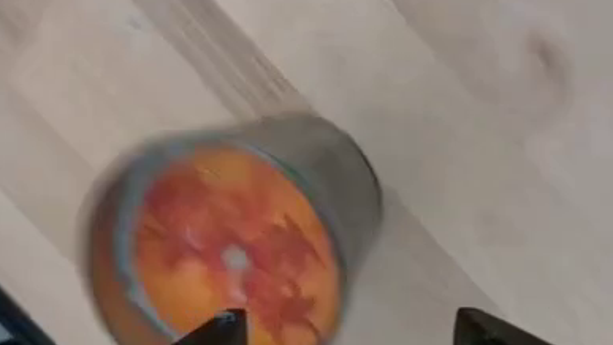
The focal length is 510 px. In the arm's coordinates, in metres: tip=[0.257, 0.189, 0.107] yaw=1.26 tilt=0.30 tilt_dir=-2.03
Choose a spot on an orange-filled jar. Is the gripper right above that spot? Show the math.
Orange-filled jar: at (235, 222)
Where the gripper would land: (404, 205)
Error right in the image ~ -0.036 m
Error up in the image ~ 0.014 m (as if seen from straight overhead; perspective puts the point's pixel below the landing spot)
Image right, in the arm's axes = (cos(yaw), sin(yaw)) = (cos(1.26), sin(1.26)) = (0.306, 0.952)
Image up, in the arm's axes = (-sin(yaw), cos(yaw)) = (-0.952, 0.306)
Move = error right * image right + error up * image up = -0.036 * (0.306, 0.952) + 0.014 * (-0.952, 0.306) = (-0.024, -0.030) m
Target = tip + move = (0.257, 0.189) + (-0.024, -0.030) = (0.233, 0.159) m
Length of the move = sqrt((-0.024)**2 + (-0.030)**2) = 0.038 m
Lined up (within 0.02 m)? 0.038 >= 0.02, so no
